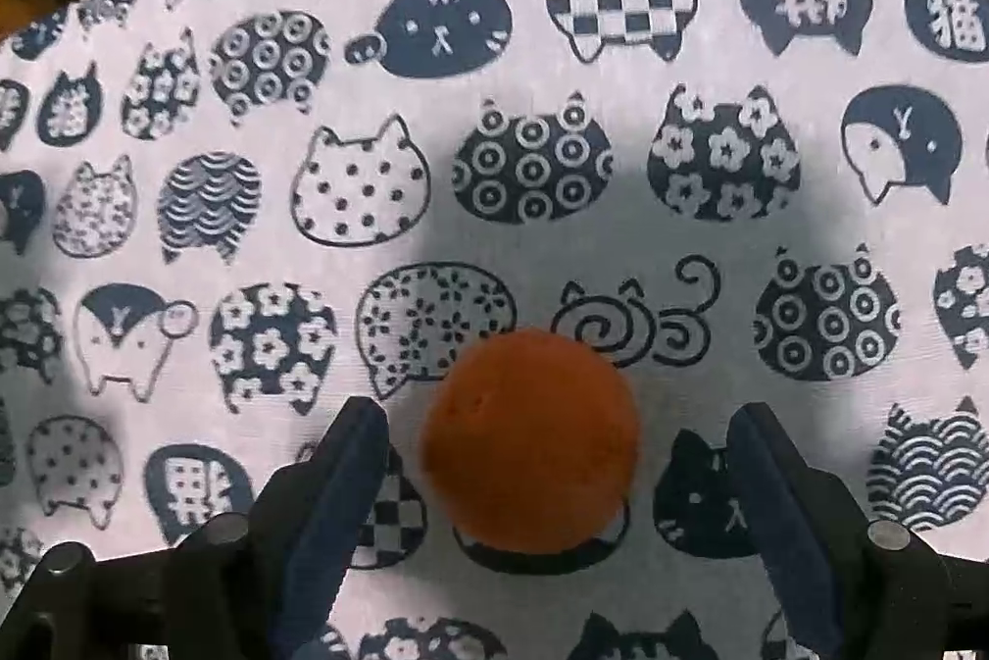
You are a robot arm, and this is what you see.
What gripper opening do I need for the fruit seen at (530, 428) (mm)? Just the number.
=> 42
